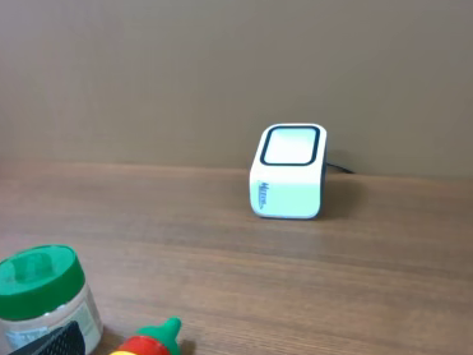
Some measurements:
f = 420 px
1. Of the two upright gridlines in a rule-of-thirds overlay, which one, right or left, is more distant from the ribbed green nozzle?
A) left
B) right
B
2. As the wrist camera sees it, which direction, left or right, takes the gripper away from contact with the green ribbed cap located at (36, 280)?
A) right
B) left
A
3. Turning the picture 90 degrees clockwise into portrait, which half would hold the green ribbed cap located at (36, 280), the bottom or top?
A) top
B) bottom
A
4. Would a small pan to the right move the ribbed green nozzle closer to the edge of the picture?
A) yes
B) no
A
